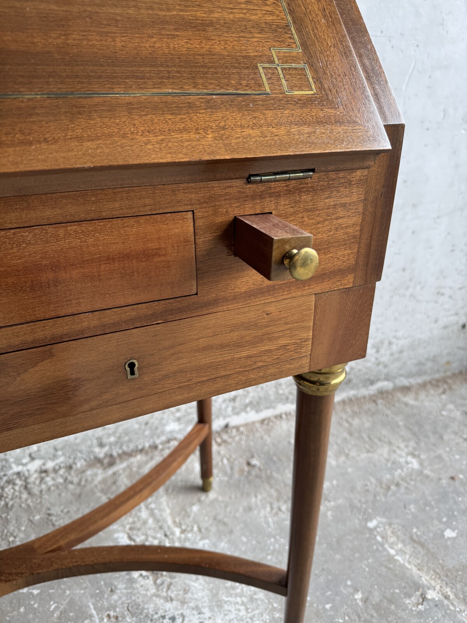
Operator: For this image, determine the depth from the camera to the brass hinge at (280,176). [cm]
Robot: 62.3 cm
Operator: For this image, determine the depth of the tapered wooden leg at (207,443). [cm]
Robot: 124.2 cm
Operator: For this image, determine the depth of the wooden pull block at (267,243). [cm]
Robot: 56.5 cm
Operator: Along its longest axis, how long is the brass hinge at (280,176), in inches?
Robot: 2.3 in
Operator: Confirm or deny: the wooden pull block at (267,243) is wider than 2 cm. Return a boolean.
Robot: true
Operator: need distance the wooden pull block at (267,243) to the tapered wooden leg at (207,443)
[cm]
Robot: 73.7 cm
